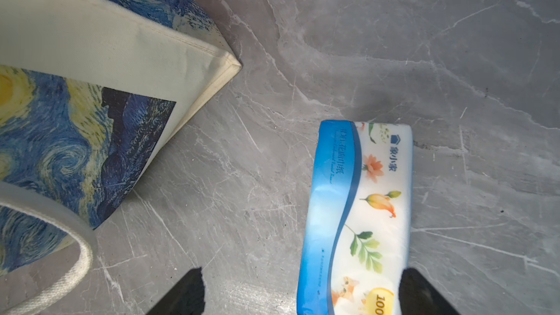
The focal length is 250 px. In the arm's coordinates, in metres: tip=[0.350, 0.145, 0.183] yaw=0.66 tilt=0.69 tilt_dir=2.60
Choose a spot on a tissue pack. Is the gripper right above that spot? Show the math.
Tissue pack: pixel (354, 262)
Going straight down, the gripper lands at: (338, 241)
Error right in the picture ≈ 0.010 m
Error up in the picture ≈ -0.012 m
Picture right, in the arm's axes = (cos(yaw), sin(yaw)) = (cos(0.66), sin(0.66)) = (0.790, 0.613)
Picture up, in the arm's axes = (-sin(yaw), cos(yaw)) = (-0.613, 0.790)
Move = error right × picture right + error up × picture up = 0.010 × (0.790, 0.613) + (-0.012) × (-0.613, 0.790) = (0.015, -0.003) m
New position = tip + move = (0.350, 0.145) + (0.015, -0.003) = (0.365, 0.142) m
Length of the move = √(0.015² + (-0.003)²) = 0.015 m
Lined up (within 0.02 m)? 0.015 < 0.02, so yes
